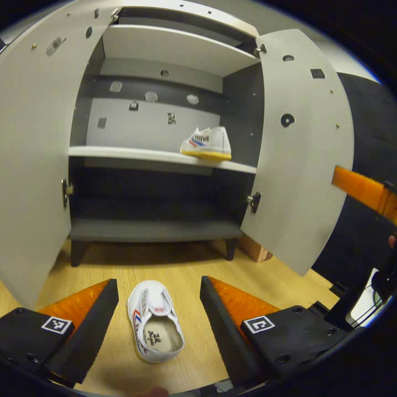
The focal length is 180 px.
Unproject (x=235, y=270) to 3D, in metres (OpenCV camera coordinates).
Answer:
(0.125, 0.244, 0.497)

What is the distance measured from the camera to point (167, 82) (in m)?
0.52

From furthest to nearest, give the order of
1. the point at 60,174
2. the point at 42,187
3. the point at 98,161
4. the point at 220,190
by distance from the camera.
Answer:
the point at 220,190 > the point at 98,161 > the point at 60,174 > the point at 42,187

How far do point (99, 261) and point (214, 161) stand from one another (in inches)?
16.56

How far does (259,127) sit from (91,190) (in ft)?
2.00

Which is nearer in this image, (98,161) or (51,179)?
(51,179)

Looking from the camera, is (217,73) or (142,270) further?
(217,73)

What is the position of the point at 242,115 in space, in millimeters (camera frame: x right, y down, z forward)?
(165, -314, 534)

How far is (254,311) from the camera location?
3.46 inches

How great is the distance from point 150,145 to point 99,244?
0.43 meters

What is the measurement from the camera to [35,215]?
0.16m

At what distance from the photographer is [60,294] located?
0.804 feet

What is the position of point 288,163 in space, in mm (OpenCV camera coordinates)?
(215, -89, 369)

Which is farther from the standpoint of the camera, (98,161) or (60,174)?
(98,161)

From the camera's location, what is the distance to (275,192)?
40.9 centimetres

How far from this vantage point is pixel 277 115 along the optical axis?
0.38 metres

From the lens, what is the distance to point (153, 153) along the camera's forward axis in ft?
1.17

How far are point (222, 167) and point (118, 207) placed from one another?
345mm

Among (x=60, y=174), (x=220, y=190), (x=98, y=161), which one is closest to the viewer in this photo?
(x=60, y=174)

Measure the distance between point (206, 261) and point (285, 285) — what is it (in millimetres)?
286

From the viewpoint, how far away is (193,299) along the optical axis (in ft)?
1.17

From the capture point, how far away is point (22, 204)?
0.407ft

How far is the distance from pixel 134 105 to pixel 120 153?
339 mm
